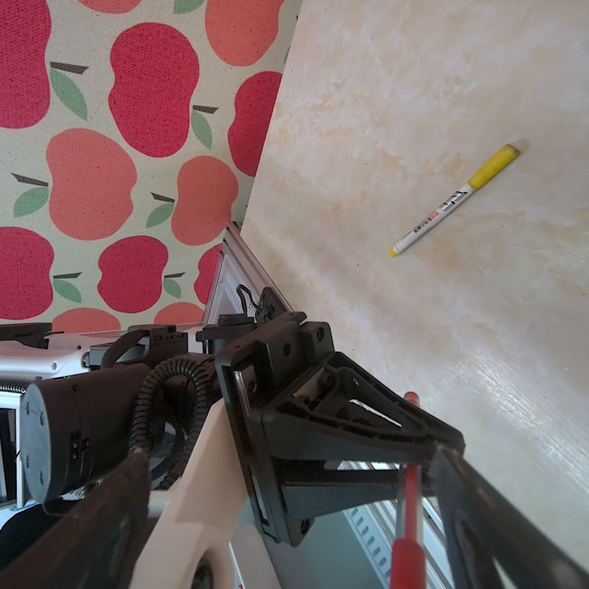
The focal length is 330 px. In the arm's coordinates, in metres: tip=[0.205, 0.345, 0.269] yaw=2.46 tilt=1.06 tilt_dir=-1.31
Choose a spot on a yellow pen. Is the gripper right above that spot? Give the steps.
Yellow pen: at (454, 202)
Spot straight below the gripper: (574, 367)
Error right in the image ≈ -0.077 m
Error up in the image ≈ 0.133 m
Image right, in the arm's axes = (cos(yaw), sin(yaw)) = (cos(2.46), sin(2.46)) = (-0.777, 0.630)
Image up, in the arm's axes = (-sin(yaw), cos(yaw)) = (-0.630, -0.777)
Move = error right × image right + error up × image up = -0.077 × (-0.777, 0.630) + 0.133 × (-0.630, -0.777) = (-0.024, -0.152) m
Goal = tip + move = (0.205, 0.345) + (-0.024, -0.152) = (0.181, 0.193) m
Length of the move = √((-0.024)² + (-0.152)²) = 0.154 m
Lined up (within 0.02 m)? 0.154 ≥ 0.02, so no
